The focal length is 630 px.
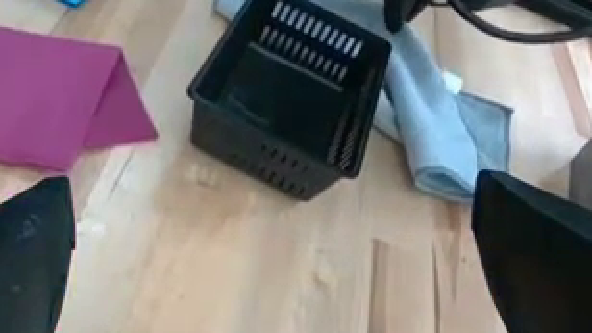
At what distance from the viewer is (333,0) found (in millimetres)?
547

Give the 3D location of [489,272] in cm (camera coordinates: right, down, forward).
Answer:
(3.1, 1.7, 10.7)

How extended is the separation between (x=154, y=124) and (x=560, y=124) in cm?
39.3

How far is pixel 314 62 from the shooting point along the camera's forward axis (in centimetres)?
49.5

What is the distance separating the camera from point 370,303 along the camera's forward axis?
0.394 metres

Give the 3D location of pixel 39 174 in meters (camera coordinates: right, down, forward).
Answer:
(-0.149, 0.005, 0.352)

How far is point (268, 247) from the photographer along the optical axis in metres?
0.387

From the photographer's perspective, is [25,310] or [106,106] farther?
[106,106]

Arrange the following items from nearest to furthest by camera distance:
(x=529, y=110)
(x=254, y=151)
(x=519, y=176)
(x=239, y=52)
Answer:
(x=254, y=151), (x=239, y=52), (x=519, y=176), (x=529, y=110)

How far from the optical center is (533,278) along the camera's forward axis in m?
0.095

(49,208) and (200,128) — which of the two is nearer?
(49,208)

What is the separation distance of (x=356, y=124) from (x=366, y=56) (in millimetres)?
79

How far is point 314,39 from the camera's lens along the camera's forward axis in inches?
19.14

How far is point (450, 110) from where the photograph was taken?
1.660 ft

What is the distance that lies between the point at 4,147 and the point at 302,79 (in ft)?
0.768

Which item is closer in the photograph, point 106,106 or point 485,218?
point 485,218

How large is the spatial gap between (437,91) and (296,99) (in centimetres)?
11.5

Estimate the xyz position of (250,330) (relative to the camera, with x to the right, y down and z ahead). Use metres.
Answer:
(-0.026, 0.088, 0.350)

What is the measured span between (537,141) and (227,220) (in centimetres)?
32.0

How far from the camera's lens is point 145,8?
1.573 ft

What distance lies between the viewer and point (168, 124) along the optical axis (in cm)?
41.4

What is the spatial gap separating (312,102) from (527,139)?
210mm

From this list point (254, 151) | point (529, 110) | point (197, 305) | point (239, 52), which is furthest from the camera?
point (529, 110)
